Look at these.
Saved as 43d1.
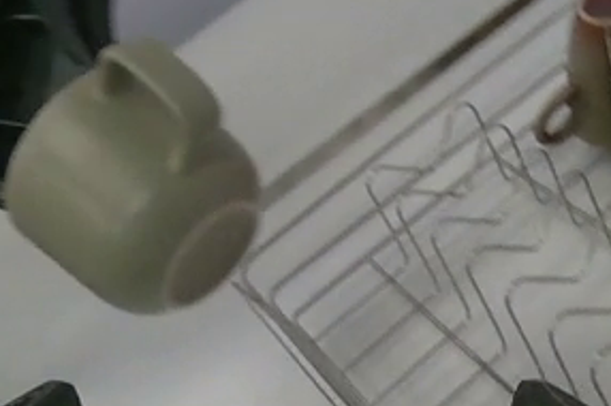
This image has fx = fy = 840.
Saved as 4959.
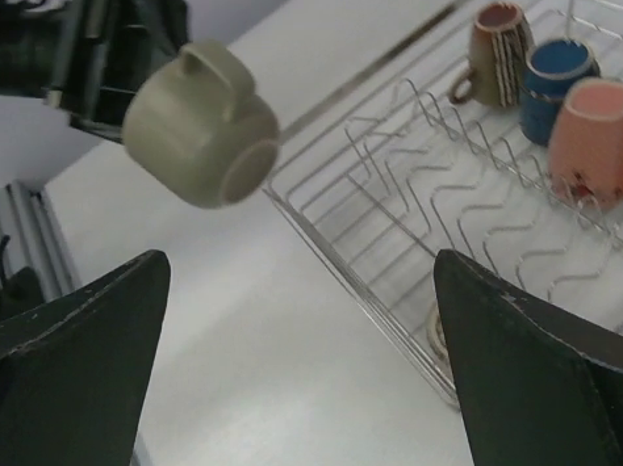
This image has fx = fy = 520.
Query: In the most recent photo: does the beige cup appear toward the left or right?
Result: Left
